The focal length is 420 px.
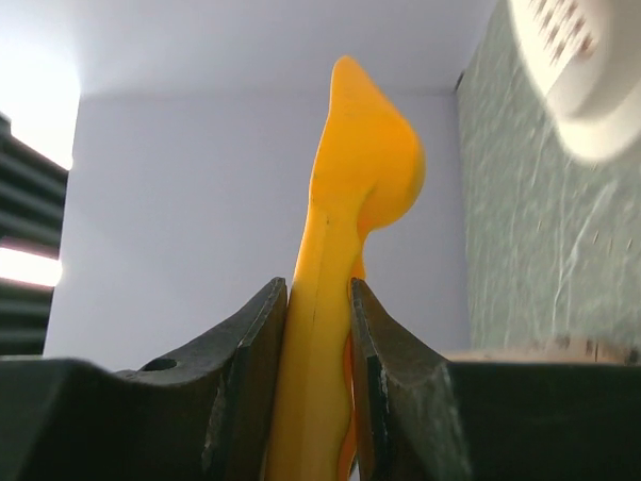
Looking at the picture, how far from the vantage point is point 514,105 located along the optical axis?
0.584 meters

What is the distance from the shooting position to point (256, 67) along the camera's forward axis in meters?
0.893

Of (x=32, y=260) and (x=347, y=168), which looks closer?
(x=347, y=168)

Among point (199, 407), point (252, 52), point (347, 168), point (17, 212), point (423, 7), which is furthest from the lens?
point (17, 212)

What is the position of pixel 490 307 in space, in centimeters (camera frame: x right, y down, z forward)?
(27.8, 10.9, 67.5)

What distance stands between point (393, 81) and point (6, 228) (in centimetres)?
209.7

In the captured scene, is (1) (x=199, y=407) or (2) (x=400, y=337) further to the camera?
(2) (x=400, y=337)

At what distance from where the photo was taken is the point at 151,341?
2.788 ft

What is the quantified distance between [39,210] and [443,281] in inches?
88.80

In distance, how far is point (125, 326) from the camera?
859 millimetres

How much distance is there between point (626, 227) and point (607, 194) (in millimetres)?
40

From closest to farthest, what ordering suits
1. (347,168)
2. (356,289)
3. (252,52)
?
1. (356,289)
2. (347,168)
3. (252,52)

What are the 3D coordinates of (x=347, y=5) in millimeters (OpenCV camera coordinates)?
(47, -408, 717)

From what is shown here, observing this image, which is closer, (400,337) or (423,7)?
(400,337)

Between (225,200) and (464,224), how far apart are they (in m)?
0.508

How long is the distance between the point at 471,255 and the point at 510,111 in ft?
0.936

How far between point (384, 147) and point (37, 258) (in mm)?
2572

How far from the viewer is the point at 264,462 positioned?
10.0 cm

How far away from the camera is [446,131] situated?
3.059ft

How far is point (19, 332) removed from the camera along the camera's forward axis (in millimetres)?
2155

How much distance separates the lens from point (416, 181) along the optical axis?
0.173 m

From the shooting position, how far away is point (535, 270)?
515mm

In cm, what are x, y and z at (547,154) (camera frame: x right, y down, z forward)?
(27.1, -10.2, 48.6)
